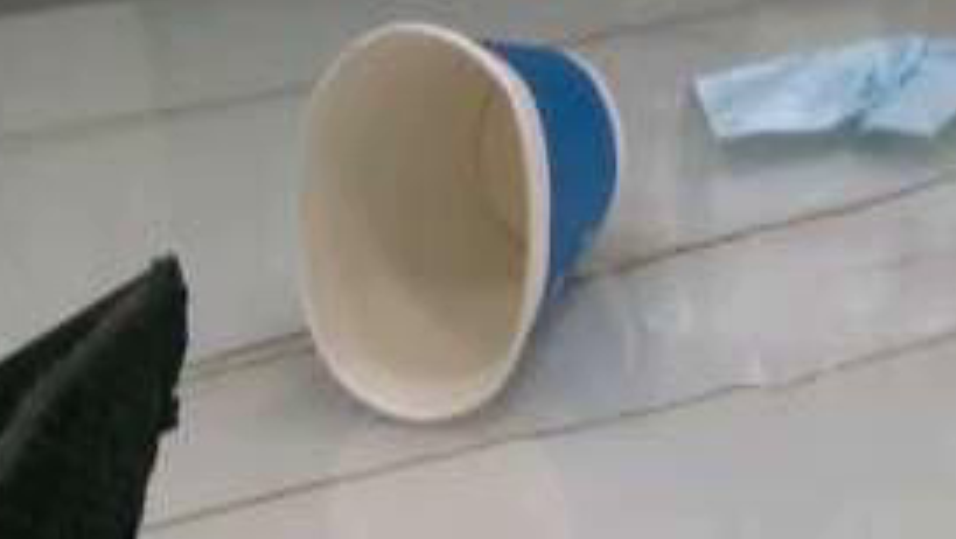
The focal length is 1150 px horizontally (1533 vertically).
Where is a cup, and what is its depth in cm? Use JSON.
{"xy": [460, 187], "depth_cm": 35.5}
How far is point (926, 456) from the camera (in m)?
0.306
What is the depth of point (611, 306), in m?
0.398
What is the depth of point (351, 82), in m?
0.339
